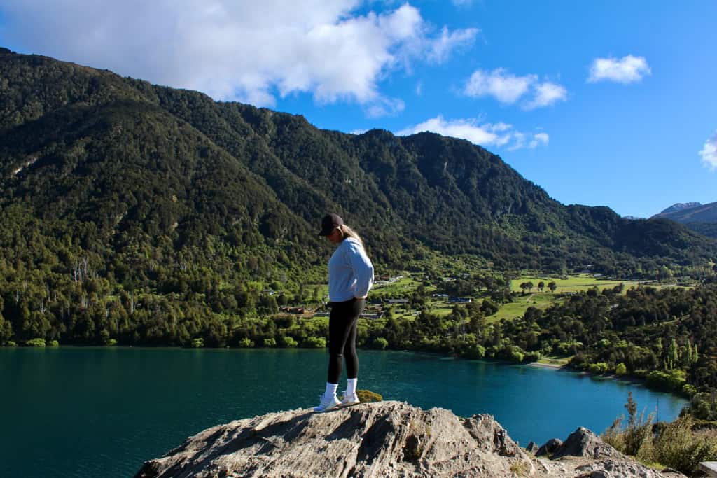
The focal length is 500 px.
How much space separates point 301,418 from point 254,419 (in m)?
1.38

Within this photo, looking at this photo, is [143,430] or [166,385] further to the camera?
[166,385]

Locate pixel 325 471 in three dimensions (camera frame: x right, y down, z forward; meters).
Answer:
(-0.36, 2.54, 5.45)

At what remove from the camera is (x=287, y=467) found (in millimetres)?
5438

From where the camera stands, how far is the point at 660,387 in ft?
160

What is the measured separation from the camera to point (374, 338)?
7144 cm

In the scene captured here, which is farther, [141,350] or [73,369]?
[141,350]

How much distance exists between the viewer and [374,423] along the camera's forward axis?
6.39m

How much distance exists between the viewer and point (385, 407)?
6.78 metres

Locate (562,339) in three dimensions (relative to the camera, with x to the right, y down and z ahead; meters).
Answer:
(27.55, 13.61, 67.38)

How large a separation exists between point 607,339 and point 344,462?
6909 cm

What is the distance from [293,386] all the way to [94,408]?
16825mm

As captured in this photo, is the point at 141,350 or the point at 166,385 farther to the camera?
the point at 141,350

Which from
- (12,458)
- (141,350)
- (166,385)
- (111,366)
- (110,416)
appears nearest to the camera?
(12,458)

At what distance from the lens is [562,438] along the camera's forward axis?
34719 millimetres

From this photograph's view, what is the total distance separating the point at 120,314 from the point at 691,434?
81.5m

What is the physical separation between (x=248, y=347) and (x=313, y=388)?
27.2 metres

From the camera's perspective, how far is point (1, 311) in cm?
7806

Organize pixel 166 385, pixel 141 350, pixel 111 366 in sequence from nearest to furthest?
1. pixel 166 385
2. pixel 111 366
3. pixel 141 350

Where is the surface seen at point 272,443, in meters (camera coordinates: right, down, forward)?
(-1.07, 2.53, 6.18)

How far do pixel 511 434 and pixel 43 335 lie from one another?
68681 mm

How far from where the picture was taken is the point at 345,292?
6.42m

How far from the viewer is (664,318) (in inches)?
2766
